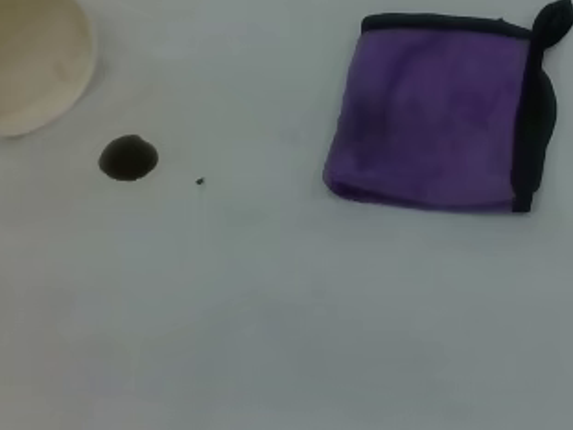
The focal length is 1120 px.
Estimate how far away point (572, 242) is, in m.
0.555
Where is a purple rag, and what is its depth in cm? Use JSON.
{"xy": [448, 107], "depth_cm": 59.5}
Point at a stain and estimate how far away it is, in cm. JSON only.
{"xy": [129, 155], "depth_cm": 60.5}
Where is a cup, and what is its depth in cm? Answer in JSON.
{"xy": [2, 39], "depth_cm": 60.5}
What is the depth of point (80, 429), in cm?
52.2
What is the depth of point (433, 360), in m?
0.526
